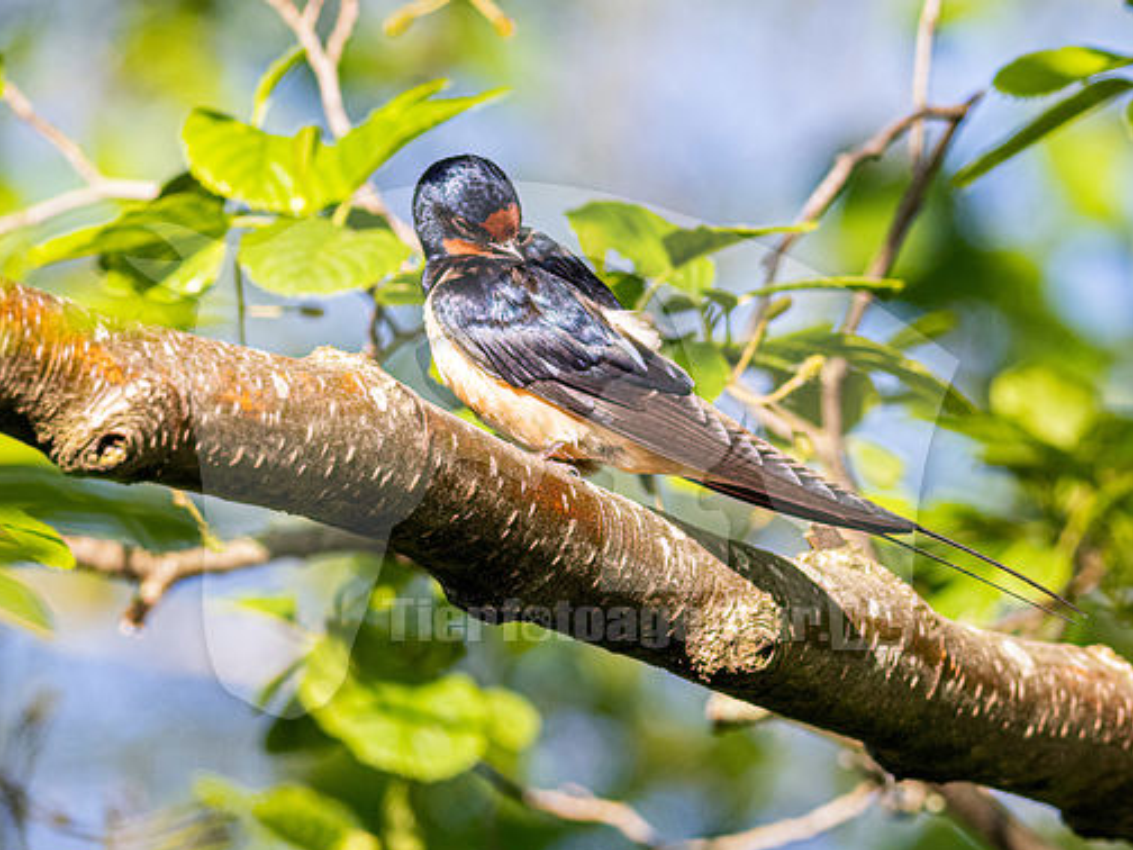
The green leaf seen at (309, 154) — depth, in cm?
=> approx. 38.7 cm
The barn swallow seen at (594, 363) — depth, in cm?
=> approx. 40.6 cm
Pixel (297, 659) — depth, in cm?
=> approx. 46.7 cm
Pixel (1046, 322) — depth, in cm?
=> approx. 58.7 cm
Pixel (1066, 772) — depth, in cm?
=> approx. 44.9 cm
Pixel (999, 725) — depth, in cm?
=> approx. 42.5 cm
